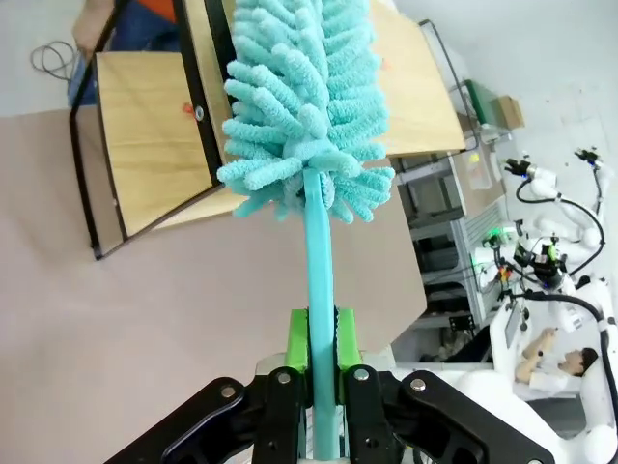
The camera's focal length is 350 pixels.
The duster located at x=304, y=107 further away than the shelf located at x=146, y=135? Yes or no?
no
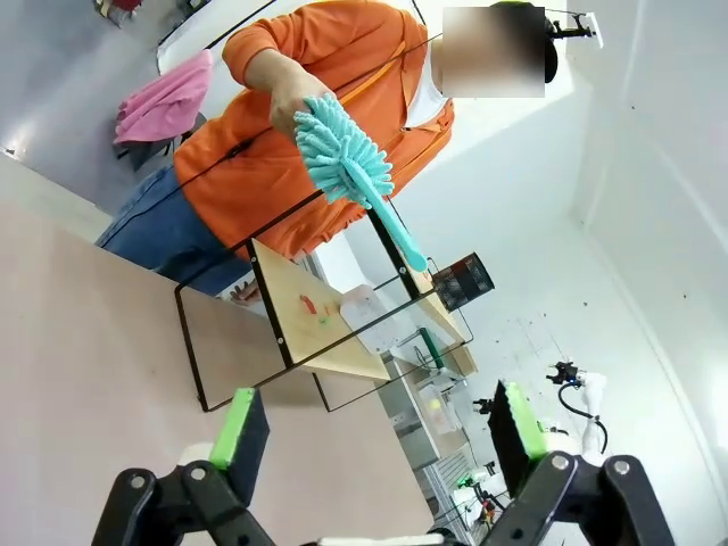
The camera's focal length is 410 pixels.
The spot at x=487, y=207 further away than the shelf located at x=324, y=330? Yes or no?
yes
